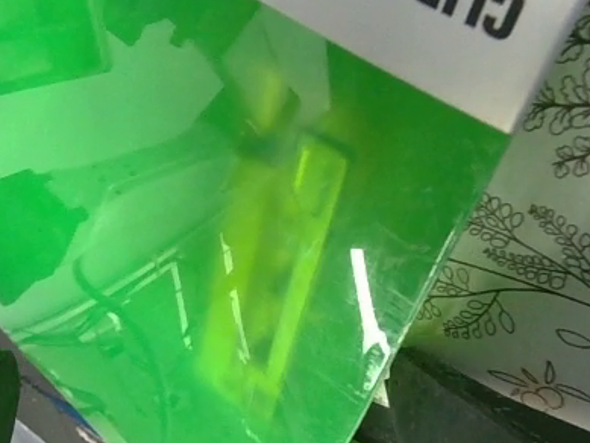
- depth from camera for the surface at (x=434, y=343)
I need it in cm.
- Approx. 14 cm.
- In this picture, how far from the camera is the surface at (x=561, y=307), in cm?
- Approx. 12 cm.
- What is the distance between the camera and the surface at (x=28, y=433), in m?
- Approx. 0.44 m.
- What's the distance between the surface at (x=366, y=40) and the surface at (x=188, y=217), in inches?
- Approx. 3 in.
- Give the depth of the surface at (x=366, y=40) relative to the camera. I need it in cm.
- Approx. 9 cm.
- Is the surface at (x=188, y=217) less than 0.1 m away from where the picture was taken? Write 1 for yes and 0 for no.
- 0
